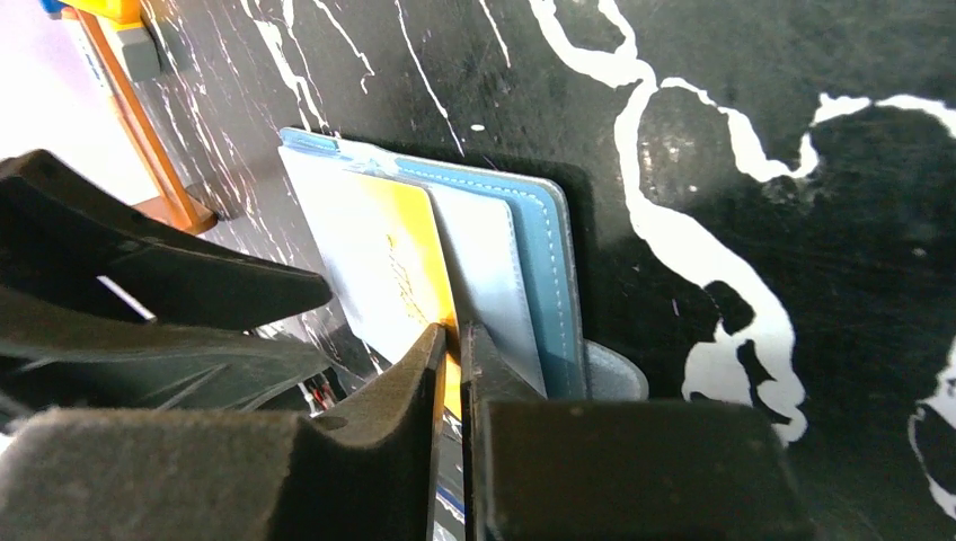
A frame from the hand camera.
* **the orange credit card at [409, 259] depth along approach from the jaw tips:** 0.019 meters.
* **sideways move to the orange credit card at [409, 259]:** Left by 0.013 meters.
